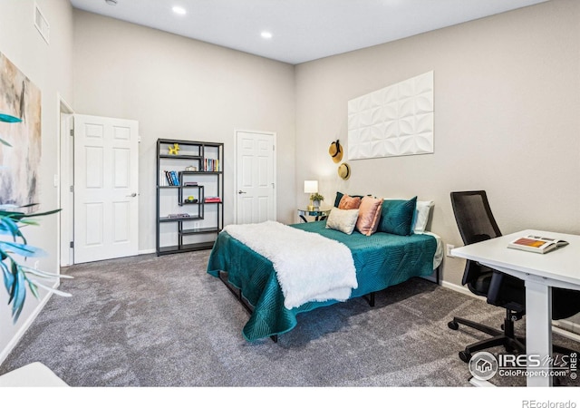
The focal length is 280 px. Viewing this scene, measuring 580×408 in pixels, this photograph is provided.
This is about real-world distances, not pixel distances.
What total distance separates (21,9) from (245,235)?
249cm

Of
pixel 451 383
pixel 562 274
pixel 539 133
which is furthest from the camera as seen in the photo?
pixel 539 133

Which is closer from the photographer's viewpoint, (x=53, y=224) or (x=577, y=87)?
(x=577, y=87)

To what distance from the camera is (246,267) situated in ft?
7.98

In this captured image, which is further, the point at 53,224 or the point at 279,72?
the point at 279,72

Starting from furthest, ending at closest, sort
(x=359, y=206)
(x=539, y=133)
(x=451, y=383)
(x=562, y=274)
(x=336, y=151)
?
(x=336, y=151), (x=359, y=206), (x=539, y=133), (x=451, y=383), (x=562, y=274)

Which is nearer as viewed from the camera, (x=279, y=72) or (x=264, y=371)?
(x=264, y=371)

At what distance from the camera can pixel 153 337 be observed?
2.10 metres

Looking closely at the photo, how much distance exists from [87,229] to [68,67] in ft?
6.92

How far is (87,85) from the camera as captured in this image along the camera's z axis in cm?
395

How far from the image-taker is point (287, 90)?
563 cm

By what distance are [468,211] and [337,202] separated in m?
2.05

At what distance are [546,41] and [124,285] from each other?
15.4 feet

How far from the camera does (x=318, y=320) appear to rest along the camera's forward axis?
7.86 ft

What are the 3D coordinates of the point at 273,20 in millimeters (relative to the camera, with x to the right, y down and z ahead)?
(-226, -2471, 3814)

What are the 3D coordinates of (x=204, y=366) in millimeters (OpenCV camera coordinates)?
(-535, 1016, 1769)

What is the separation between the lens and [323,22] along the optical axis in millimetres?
3707

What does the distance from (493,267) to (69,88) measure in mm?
4832

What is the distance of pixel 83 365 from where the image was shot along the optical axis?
1.77m

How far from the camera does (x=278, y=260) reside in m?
2.08

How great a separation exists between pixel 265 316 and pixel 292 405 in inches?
45.1

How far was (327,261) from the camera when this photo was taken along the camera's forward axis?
7.24 feet

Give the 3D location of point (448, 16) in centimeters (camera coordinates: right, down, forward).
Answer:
(168, -199, 302)
